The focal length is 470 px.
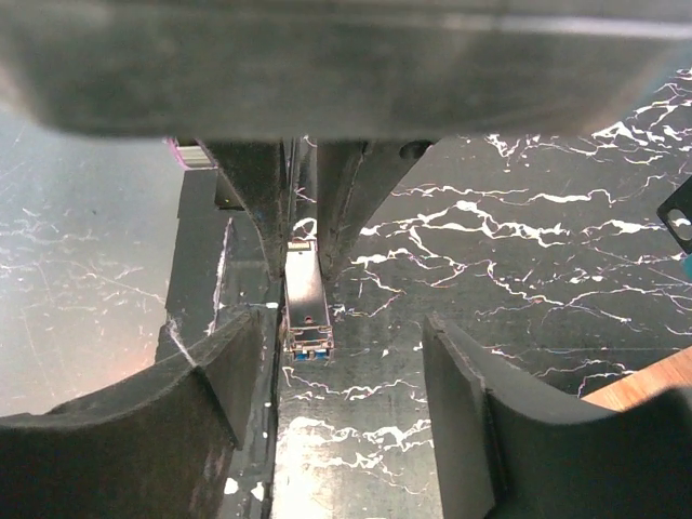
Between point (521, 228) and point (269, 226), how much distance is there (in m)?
0.395

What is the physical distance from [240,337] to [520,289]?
0.381 meters

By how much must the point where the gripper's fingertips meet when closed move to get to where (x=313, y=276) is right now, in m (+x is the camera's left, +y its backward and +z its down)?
(0.010, -0.018, -0.013)

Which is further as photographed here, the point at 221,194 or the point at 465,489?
the point at 221,194

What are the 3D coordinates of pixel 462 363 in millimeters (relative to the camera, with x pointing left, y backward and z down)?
(-24, -94, 21)

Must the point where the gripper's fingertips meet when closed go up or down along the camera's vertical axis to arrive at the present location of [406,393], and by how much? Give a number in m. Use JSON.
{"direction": "down", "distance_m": 0.102}

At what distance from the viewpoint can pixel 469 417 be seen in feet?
0.272

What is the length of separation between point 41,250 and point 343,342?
0.361m

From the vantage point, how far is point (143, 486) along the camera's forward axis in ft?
0.226

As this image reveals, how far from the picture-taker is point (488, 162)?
0.513 meters

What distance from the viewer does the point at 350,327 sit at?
0.454 metres

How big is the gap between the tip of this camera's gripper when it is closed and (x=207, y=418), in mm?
61

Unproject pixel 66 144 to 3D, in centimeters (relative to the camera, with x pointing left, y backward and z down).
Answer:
(35.1, -60.0, -14.5)

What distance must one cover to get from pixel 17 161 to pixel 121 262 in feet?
0.732

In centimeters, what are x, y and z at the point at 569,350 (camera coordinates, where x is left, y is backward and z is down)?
(-20.5, -41.9, 8.4)

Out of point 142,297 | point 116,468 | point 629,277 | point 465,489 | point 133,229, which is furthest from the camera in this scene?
point 133,229

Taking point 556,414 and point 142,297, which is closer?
point 556,414

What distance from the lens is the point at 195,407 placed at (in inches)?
3.53

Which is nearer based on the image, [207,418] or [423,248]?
[207,418]

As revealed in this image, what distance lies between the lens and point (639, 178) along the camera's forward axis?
482 mm

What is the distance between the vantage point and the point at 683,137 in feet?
1.632

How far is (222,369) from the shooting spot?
0.107 m

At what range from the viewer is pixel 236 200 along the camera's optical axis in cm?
52.8

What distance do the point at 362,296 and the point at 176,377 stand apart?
37.9cm

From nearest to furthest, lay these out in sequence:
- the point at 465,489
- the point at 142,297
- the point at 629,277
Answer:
the point at 465,489
the point at 629,277
the point at 142,297

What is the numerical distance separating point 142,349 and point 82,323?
0.076 metres

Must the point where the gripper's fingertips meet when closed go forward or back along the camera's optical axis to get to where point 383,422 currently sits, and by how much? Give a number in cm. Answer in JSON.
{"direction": "forward", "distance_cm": 26.4}
